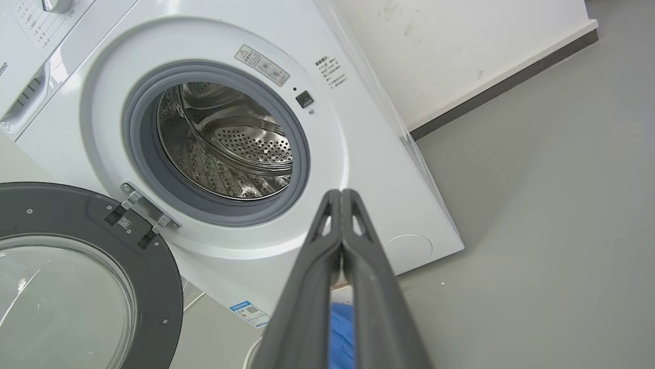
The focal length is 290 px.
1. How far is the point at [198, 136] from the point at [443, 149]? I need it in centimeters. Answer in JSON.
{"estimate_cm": 81.3}
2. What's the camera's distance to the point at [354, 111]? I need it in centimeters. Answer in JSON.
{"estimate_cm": 46.2}
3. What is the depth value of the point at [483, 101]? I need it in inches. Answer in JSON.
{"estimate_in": 40.5}
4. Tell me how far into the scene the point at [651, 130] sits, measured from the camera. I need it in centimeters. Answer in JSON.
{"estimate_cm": 57.9}
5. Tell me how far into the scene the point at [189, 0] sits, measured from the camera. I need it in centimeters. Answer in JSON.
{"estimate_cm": 39.1}
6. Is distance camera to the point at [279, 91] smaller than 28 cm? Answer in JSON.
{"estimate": false}
